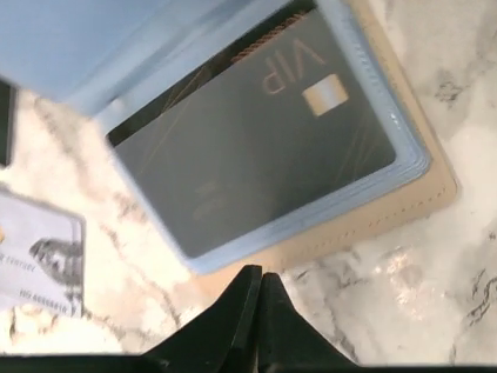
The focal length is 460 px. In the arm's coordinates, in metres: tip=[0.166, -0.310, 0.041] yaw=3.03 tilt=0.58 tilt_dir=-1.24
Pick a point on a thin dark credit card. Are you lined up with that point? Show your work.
Thin dark credit card: at (270, 127)
Going straight down, the gripper lands at: (276, 258)
Error right in the image ≈ 0.002 m
Error up in the image ≈ 0.048 m
Image right, in the arm's axes = (cos(yaw), sin(yaw)) = (cos(3.03), sin(3.03)) = (-0.994, 0.111)
Image up, in the arm's axes = (-sin(yaw), cos(yaw)) = (-0.111, -0.994)
Move = error right × image right + error up × image up = 0.002 × (-0.994, 0.111) + 0.048 × (-0.111, -0.994) = (-0.007, -0.047) m
Target = tip + move = (0.166, -0.310) + (-0.007, -0.047) = (0.159, -0.357) m
Distance to move = √((-0.007)² + (-0.047)²) = 0.048 m
Lined up (within 0.02 m)? 0.048 ≥ 0.02, so no
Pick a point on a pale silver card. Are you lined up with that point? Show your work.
Pale silver card: at (14, 245)
Going straight down, the gripper lands at: (276, 258)
Error right in the image ≈ -0.124 m
Error up in the image ≈ -0.010 m (measured parallel to the ground, though from here the point appears above the landing spot)
Image right, in the arm's axes = (cos(yaw), sin(yaw)) = (cos(3.03), sin(3.03)) = (-0.994, 0.111)
Image up, in the arm's axes = (-sin(yaw), cos(yaw)) = (-0.111, -0.994)
Move = error right × image right + error up × image up = -0.124 × (-0.994, 0.111) + (-0.010) × (-0.111, -0.994) = (0.124, -0.004) m
Target = tip + move = (0.166, -0.310) + (0.124, -0.004) = (0.290, -0.314) m
Distance to move = √(0.124² + (-0.004)²) = 0.124 m
Lined up (within 0.02 m)? 0.124 ≥ 0.02, so no
